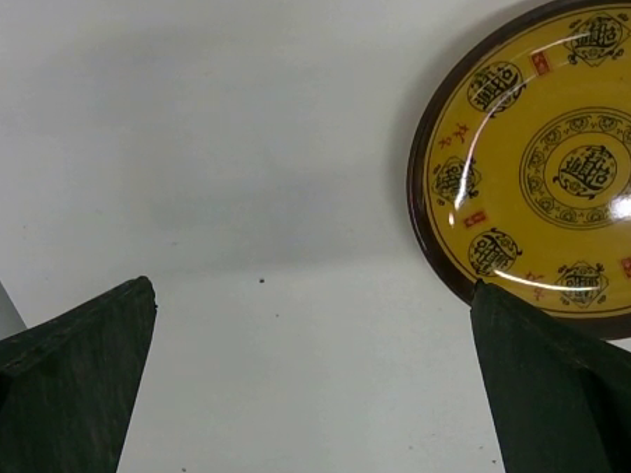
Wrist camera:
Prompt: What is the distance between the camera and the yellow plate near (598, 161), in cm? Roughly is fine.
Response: Maybe 22 centimeters.

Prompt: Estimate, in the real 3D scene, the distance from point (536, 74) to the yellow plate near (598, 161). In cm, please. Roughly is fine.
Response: 5 centimeters

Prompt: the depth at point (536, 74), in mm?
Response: Somewhere near 212 millimeters.

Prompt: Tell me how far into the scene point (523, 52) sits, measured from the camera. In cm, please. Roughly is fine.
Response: It's 21 centimeters away.

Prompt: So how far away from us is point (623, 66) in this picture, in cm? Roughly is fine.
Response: The camera is 20 centimeters from point (623, 66).

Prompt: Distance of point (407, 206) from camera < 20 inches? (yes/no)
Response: yes

